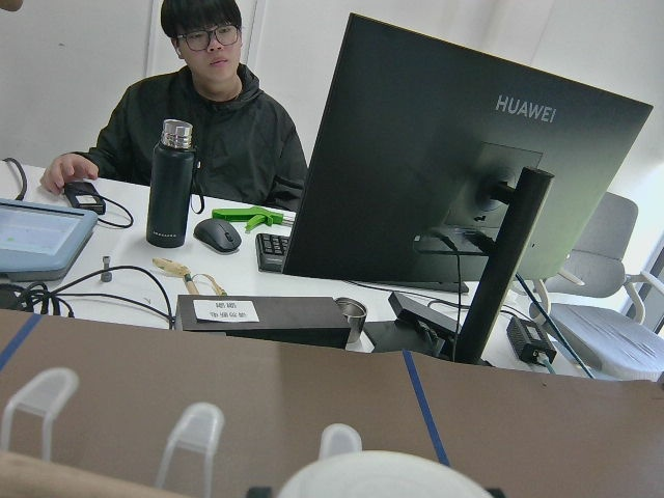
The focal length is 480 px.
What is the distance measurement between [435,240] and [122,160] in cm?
92.6

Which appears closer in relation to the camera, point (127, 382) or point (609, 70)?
point (127, 382)

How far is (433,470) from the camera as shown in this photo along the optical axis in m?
0.179

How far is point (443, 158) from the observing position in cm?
60.3

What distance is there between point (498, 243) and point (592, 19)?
4.774 ft

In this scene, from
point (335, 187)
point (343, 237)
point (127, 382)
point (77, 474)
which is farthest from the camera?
point (343, 237)

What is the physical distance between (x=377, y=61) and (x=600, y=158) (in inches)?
16.58

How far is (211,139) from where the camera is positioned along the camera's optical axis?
1.270 m

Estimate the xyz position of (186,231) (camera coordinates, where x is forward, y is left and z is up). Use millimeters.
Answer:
(913, 280, 30)

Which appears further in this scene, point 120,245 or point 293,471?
point 120,245

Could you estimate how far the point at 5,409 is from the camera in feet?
1.228

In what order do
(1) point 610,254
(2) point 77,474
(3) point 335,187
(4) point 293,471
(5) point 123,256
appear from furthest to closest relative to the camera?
(1) point 610,254, (5) point 123,256, (3) point 335,187, (4) point 293,471, (2) point 77,474

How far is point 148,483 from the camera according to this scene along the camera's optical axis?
1.145 feet

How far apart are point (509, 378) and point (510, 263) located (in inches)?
5.74

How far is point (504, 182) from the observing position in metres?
0.656

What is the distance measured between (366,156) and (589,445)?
0.396m

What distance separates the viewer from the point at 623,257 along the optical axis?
1.952 meters

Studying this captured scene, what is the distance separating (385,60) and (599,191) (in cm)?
46.9

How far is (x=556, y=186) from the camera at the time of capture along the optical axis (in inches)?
27.99

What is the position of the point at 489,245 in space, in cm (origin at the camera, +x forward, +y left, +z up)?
(71.1, -23.1, 0.3)

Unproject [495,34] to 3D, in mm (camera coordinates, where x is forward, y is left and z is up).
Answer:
(1914, -648, 850)

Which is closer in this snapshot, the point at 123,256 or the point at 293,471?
the point at 293,471

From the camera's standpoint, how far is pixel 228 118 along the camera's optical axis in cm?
128.4
